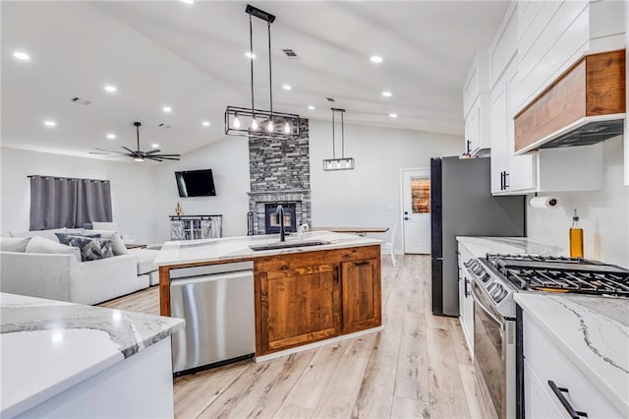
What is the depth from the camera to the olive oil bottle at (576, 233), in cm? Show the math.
Edges: (575, 209), (576, 258)
Actual size across the view ≈ 30.1 cm
Size in the image = √((576 - 575)² + (258 - 209)²) = 49 px
Focal length ≈ 320 px
Depth = focal length × actual size / size in the image = 320 × 30.1 / 49 = 196.6 cm
